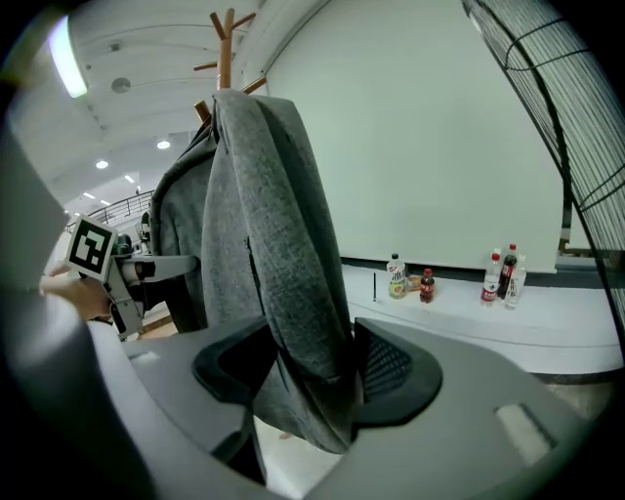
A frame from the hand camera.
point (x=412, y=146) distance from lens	53.9 cm
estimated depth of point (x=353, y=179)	83.5 cm
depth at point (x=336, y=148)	83.7 cm
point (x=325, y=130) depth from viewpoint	83.8 cm
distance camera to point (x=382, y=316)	72.1 cm
